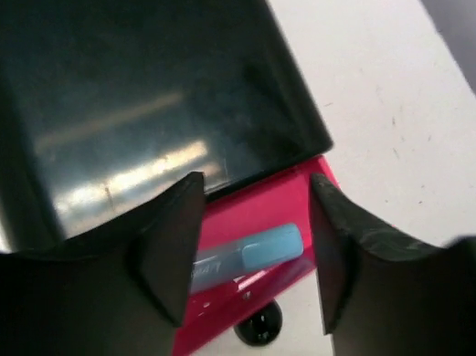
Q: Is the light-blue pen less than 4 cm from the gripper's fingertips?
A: no
